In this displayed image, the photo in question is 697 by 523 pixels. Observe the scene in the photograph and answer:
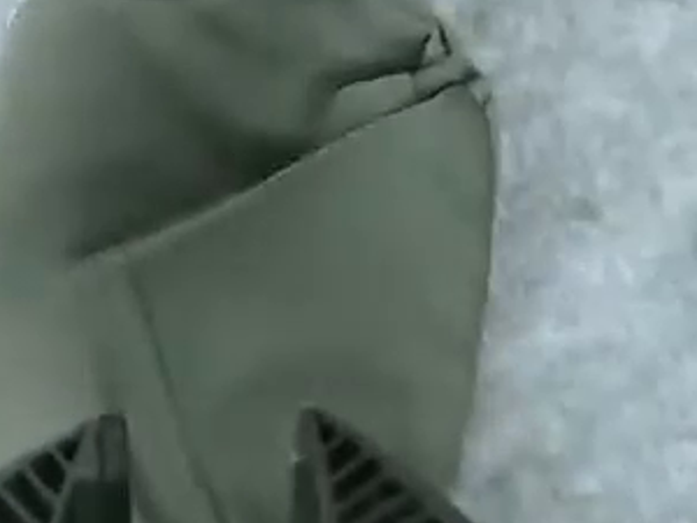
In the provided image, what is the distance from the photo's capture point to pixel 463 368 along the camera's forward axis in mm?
209

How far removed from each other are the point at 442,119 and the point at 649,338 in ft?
0.199

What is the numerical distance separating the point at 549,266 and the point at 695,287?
28 millimetres

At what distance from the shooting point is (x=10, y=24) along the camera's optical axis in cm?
25.7

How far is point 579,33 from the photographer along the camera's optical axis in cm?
23.3

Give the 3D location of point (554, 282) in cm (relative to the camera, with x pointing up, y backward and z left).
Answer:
(-0.4, -22.7, -4.2)

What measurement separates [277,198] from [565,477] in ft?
0.267

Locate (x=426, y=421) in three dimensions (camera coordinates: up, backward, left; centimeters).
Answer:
(-3.0, -20.4, -1.5)

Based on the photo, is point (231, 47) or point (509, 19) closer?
point (231, 47)

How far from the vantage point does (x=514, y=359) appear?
8.89 inches

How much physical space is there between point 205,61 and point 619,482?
0.389 ft

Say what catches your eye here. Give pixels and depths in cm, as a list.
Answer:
- olive shirt (217, 173): 21.0 cm

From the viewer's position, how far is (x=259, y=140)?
0.212m

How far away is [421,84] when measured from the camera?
221 mm

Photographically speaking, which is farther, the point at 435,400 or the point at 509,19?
the point at 509,19

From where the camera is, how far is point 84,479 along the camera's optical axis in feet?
0.378

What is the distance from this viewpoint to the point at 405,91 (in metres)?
0.217

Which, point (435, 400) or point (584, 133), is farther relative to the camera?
point (584, 133)
